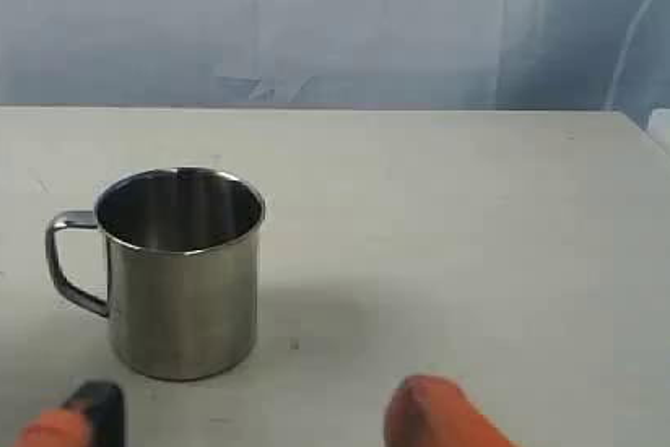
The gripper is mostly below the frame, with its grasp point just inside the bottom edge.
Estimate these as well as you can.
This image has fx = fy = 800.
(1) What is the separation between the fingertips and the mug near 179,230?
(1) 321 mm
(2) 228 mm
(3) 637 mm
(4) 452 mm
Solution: (1)
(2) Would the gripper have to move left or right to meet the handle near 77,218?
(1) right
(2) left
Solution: (2)
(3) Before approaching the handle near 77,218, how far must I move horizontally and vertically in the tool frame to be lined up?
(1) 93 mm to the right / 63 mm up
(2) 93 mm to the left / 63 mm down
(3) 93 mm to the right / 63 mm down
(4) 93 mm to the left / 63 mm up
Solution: (2)
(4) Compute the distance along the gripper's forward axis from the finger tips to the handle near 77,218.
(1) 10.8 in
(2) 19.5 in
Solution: (1)
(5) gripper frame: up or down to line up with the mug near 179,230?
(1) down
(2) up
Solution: (1)
